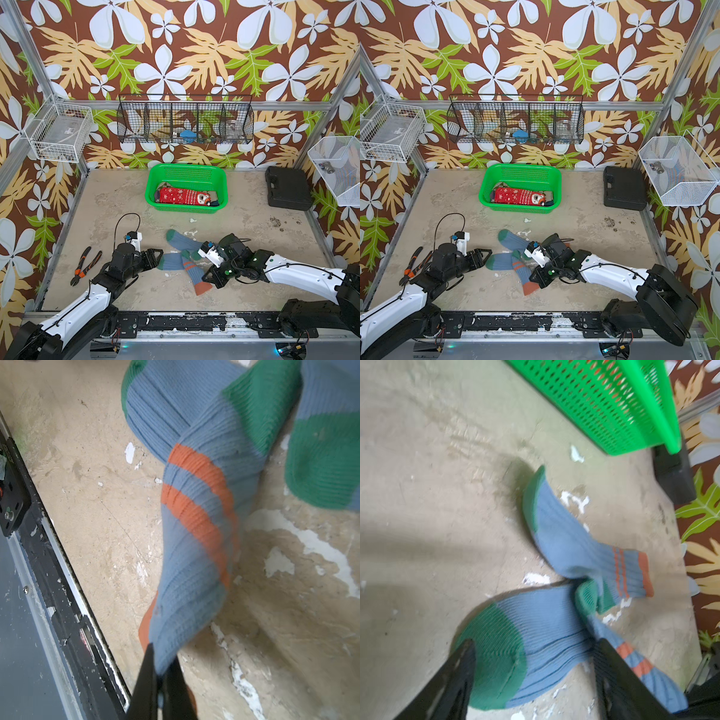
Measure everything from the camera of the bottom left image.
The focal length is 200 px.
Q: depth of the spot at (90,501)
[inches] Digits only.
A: 7.8
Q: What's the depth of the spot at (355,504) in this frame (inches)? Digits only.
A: 3.9
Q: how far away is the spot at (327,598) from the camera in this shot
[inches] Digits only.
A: 4.5
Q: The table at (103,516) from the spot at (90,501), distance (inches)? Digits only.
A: 1.0
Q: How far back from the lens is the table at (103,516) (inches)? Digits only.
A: 7.4
